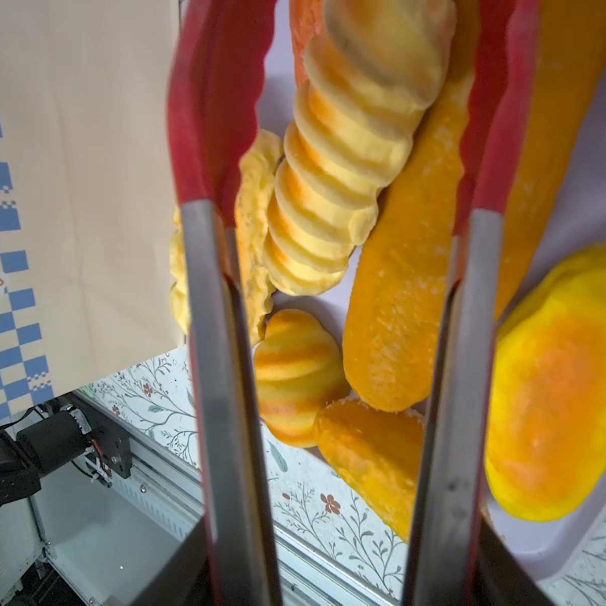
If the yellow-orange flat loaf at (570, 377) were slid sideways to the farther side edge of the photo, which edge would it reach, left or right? left
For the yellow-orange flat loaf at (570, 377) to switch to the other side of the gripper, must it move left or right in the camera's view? left
